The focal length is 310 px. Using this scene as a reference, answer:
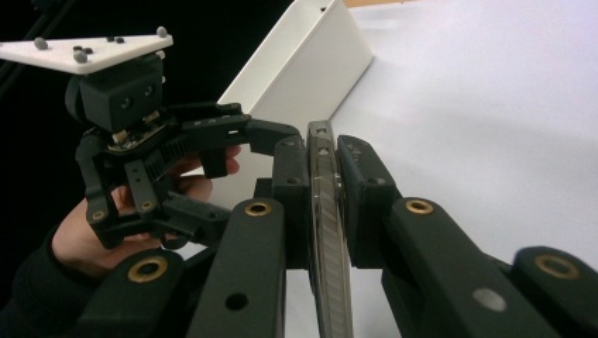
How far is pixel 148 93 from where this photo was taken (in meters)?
0.191

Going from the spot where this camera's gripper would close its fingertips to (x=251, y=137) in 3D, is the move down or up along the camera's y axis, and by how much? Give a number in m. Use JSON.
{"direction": "up", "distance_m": 0.029}

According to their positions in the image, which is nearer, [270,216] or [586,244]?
[270,216]

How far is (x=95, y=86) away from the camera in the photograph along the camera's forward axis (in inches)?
6.50

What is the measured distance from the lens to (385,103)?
333mm

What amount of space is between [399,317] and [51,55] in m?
0.193

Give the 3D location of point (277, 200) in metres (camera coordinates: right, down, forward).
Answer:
(-0.005, 0.008, 0.078)

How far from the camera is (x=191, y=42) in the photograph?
36.57 inches

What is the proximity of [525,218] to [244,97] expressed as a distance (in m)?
0.322

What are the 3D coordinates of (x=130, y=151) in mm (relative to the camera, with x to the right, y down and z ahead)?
(-102, -10, 185)

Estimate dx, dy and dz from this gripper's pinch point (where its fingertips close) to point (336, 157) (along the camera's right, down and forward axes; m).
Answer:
(0.004, -0.010, -0.011)

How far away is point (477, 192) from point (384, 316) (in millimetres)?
113

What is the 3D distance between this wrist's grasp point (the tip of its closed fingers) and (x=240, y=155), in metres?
0.227

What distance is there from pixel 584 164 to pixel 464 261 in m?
0.200

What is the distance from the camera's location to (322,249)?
0.260ft

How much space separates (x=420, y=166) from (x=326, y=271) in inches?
8.37

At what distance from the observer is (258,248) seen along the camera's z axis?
0.060 m

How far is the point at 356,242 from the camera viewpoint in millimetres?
80

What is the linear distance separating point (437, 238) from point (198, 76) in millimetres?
1010

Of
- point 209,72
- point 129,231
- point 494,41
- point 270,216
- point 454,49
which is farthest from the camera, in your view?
point 209,72

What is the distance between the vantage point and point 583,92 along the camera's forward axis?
0.210 meters

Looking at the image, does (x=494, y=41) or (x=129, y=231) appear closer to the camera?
(x=129, y=231)

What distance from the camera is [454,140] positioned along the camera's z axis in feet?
0.840

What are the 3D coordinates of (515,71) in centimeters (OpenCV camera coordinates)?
(17.9, -8.1, 25.1)

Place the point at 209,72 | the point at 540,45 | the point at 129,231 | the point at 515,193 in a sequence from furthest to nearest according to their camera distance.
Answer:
1. the point at 209,72
2. the point at 540,45
3. the point at 515,193
4. the point at 129,231

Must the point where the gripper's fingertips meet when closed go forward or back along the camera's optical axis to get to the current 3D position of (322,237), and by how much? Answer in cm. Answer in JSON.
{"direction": "back", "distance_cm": 3.2}

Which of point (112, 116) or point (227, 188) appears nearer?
point (112, 116)
